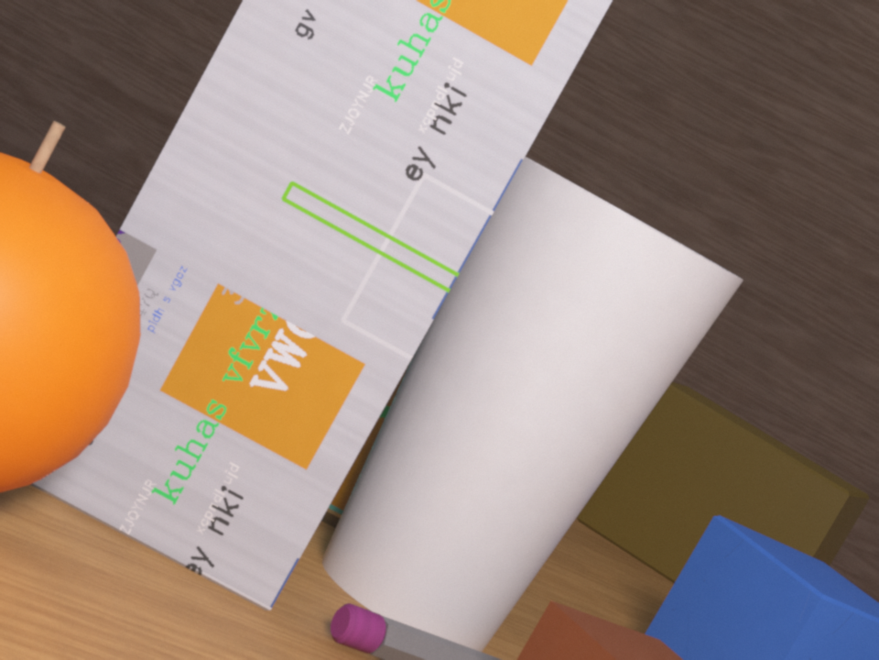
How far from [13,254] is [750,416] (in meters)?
2.693

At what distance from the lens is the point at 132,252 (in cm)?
41.2

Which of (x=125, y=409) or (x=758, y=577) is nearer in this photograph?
(x=125, y=409)

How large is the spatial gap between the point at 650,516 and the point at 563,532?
10.24 inches

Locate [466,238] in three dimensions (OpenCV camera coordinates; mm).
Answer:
(6, -20, 413)

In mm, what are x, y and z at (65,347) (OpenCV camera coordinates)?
(-69, 3, 354)

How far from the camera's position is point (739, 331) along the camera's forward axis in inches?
117.48

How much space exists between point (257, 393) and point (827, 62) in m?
2.652

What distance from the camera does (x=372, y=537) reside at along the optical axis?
18.52 inches

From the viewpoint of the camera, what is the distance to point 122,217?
3212 mm

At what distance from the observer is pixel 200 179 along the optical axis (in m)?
0.410

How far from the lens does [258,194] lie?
0.411 m

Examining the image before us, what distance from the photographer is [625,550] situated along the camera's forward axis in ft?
2.415

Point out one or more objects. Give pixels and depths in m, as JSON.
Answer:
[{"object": "cup", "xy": [518, 405], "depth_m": 0.456}]

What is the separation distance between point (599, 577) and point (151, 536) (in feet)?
0.889

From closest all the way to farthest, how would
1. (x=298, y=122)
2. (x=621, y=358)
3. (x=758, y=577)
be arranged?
(x=298, y=122)
(x=621, y=358)
(x=758, y=577)

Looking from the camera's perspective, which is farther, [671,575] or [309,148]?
[671,575]

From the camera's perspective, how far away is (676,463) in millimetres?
732
